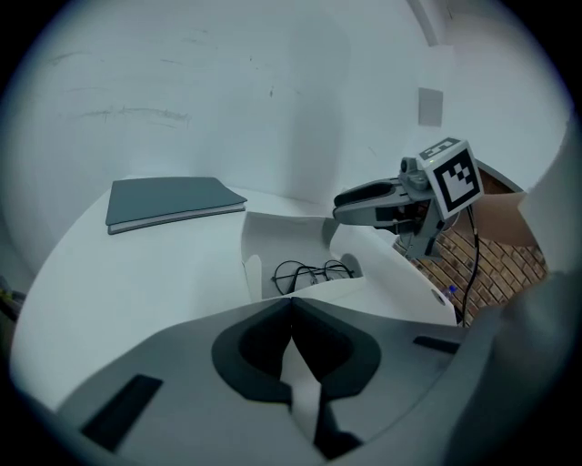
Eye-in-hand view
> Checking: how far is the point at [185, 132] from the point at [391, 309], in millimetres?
The distance of the point at [185, 132] from the point at [391, 309] is about 525 mm.
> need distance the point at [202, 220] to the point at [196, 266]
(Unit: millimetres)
The real-world distance between the point at [202, 220] and the point at [196, 266] is approximately 87 mm.
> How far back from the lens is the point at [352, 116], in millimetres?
The distance from the camera to the point at [352, 116] is 371 mm.
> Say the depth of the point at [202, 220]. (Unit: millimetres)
Looking through the camera, the point at [202, 220] is about 186 mm away.
